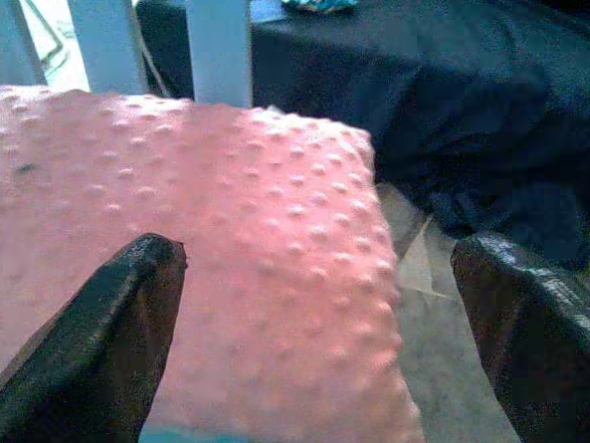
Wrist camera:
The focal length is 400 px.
Query: What distance is the surface at x=420, y=320 from the camera at?
(A) 618.8cm
(B) 60.0cm
(C) 130.5cm
(D) 284.2cm
Result: (B) 60.0cm
Query: Camera-to-surface at x=446, y=332 range?
(A) 24.6cm
(B) 58.6cm
(C) 38.0cm
(D) 90.5cm
Result: (B) 58.6cm
Query: how far is it the surface at x=420, y=320 to the surface at x=210, y=38
(A) 22.9cm
(B) 48.4cm
(C) 10.8cm
Result: (B) 48.4cm
Query: How far does the camera sit from the surface at x=210, y=38?
(A) 120.3cm
(B) 60.7cm
(C) 30.6cm
(D) 15.5cm
Result: (C) 30.6cm
Query: Depth of the surface at x=248, y=62 from the viewer?
(A) 31.6cm
(B) 17.7cm
Result: (A) 31.6cm
